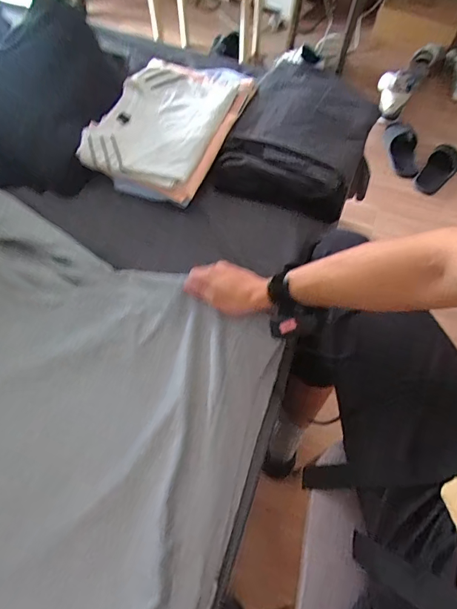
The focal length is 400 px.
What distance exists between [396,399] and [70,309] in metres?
0.513

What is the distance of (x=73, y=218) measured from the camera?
2.480 ft

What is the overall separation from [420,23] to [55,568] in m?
2.244

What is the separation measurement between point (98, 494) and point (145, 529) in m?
0.081

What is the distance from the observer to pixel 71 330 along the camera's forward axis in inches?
25.39

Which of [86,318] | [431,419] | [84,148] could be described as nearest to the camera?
[431,419]

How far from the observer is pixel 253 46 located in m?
1.656

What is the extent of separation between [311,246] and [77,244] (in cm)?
41.0

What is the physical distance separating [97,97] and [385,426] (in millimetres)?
904

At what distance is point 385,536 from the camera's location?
0.455m

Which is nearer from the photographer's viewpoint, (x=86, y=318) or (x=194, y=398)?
(x=194, y=398)

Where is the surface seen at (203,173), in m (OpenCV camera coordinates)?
(-0.047, -0.249, 0.756)

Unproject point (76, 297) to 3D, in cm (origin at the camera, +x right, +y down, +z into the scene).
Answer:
(-25.6, -1.2, 67.0)

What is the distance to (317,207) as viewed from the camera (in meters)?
0.760

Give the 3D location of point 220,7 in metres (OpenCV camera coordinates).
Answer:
(-0.037, -1.346, 1.805)

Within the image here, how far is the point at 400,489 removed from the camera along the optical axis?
0.468m

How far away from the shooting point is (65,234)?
72.0 centimetres

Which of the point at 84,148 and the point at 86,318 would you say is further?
the point at 84,148

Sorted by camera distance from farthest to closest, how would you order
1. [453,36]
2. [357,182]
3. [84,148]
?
1. [453,36]
2. [357,182]
3. [84,148]

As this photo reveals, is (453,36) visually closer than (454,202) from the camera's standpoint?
No

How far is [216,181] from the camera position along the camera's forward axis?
0.792 m

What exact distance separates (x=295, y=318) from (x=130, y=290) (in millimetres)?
285

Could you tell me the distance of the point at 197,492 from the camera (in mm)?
538
